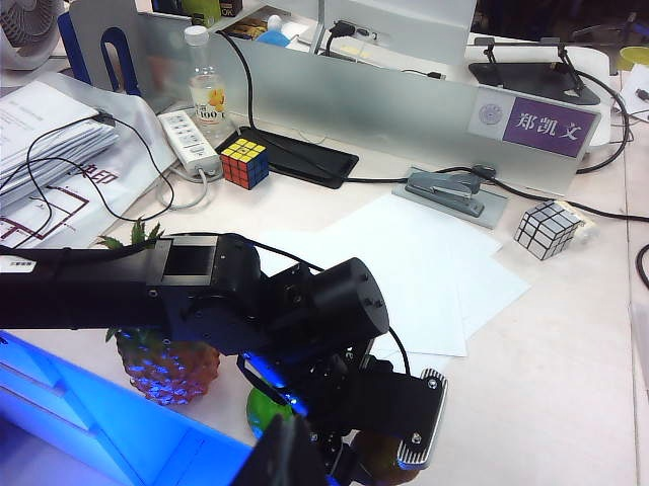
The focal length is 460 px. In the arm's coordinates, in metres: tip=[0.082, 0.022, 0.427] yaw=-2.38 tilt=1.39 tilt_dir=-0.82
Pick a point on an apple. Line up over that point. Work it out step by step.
Apple: pixel (265, 409)
Going straight down, the gripper lands: below the image
Error right in the image ≈ -0.055 m
Error up in the image ≈ 0.188 m
Image right, in the arm's axes = (cos(yaw), sin(yaw)) = (cos(-2.38), sin(-2.38)) = (-0.724, -0.690)
Image up, in the arm's axes = (-sin(yaw), cos(yaw)) = (0.690, -0.724)
Move = error right × image right + error up × image up = -0.055 × (-0.724, -0.690) + 0.188 × (0.690, -0.724) = (0.170, -0.098) m
Target = tip + move = (0.082, 0.022) + (0.170, -0.098) = (0.252, -0.076) m
Distance to move = √(0.170² + (-0.098)²) = 0.196 m
Lined up to begin with (within 0.02 m)? 0.196 ≥ 0.02, so no
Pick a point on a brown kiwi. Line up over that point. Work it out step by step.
Brown kiwi: pixel (377, 464)
Going straight down, the gripper lands: below the image
Error right in the image ≈ 0.054 m
Error up in the image ≈ 0.129 m
Image right, in the arm's axes = (cos(yaw), sin(yaw)) = (cos(-2.38), sin(-2.38)) = (-0.724, -0.690)
Image up, in the arm's axes = (-sin(yaw), cos(yaw)) = (0.690, -0.724)
Move = error right × image right + error up × image up = 0.054 × (-0.724, -0.690) + 0.129 × (0.690, -0.724) = (0.050, -0.131) m
Target = tip + move = (0.082, 0.022) + (0.050, -0.131) = (0.132, -0.109) m
Distance to move = √(0.050² + (-0.131)²) = 0.140 m
Lined up to begin with (within 0.02 m)? 0.140 ≥ 0.02, so no
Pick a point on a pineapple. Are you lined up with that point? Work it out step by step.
Pineapple: pixel (161, 365)
Going straight down, the gripper lands: below the image
Error right in the image ≈ -0.160 m
Error up in the image ≈ 0.215 m
Image right, in the arm's axes = (cos(yaw), sin(yaw)) = (cos(-2.38), sin(-2.38)) = (-0.724, -0.690)
Image up, in the arm's axes = (-sin(yaw), cos(yaw)) = (0.690, -0.724)
Move = error right × image right + error up × image up = -0.160 × (-0.724, -0.690) + 0.215 × (0.690, -0.724) = (0.264, -0.045) m
Target = tip + move = (0.082, 0.022) + (0.264, -0.045) = (0.346, -0.023) m
Distance to move = √(0.264² + (-0.045)²) = 0.268 m
Lined up (within 0.02 m)? 0.268 ≥ 0.02, so no
